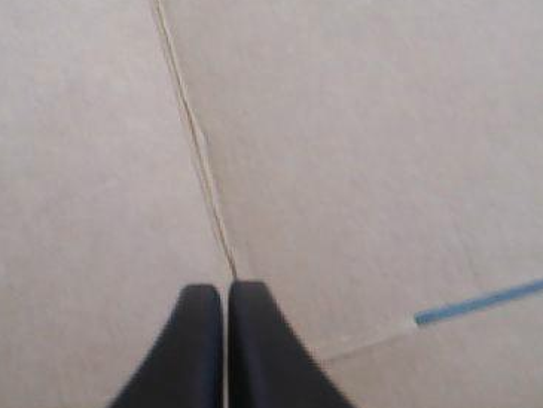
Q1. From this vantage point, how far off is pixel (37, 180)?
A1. 26.6 centimetres

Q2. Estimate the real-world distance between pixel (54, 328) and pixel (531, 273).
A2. 16.3 centimetres

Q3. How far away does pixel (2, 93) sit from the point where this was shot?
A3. 27.0 centimetres

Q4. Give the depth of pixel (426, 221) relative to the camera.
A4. 25.7 centimetres

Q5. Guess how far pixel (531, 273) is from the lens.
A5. 25.4 centimetres

